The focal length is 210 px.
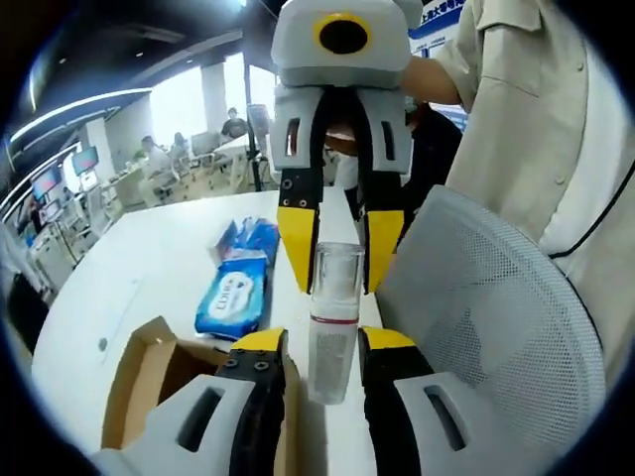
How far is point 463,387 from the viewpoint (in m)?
0.04

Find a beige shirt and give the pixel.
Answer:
(536, 119)

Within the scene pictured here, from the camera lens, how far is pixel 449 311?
0.810 ft

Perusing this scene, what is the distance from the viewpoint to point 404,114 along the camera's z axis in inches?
4.22

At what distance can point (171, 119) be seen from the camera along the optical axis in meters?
3.41

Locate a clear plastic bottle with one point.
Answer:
(331, 332)

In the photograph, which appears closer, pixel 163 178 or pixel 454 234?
pixel 454 234

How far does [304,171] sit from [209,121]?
5225mm

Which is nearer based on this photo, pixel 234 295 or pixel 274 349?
pixel 274 349

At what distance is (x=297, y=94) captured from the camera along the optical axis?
10.6cm

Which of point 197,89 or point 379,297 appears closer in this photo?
point 379,297

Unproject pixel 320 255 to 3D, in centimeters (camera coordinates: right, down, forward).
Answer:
(-0.2, 1.0, 11.0)

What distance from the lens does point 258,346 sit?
0.08 meters

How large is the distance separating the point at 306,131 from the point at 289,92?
0.099ft

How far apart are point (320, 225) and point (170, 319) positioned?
1.445 feet

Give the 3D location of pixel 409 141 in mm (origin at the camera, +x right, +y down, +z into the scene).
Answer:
(50, -56, 108)

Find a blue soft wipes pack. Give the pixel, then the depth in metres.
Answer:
[233,293], 0.336 metres

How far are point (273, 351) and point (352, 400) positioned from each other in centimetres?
22.6

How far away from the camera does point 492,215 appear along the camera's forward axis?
0.20 meters

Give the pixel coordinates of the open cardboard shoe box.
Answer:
[134, 372]

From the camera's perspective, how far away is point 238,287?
1.140ft
